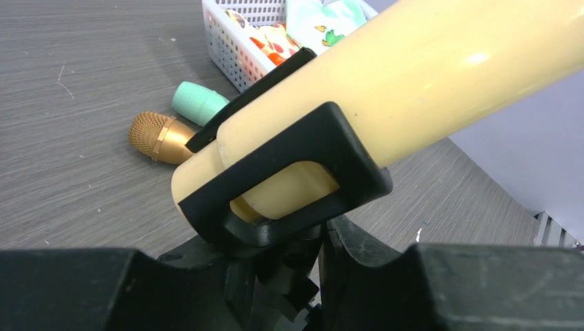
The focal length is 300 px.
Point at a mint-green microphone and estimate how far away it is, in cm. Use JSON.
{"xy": [198, 102], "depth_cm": 33.6}
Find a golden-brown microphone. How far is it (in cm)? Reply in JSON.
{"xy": [157, 136], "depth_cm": 28.4}
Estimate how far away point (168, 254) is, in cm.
7.8
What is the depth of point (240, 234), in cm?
7.5
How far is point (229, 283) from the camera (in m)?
0.08
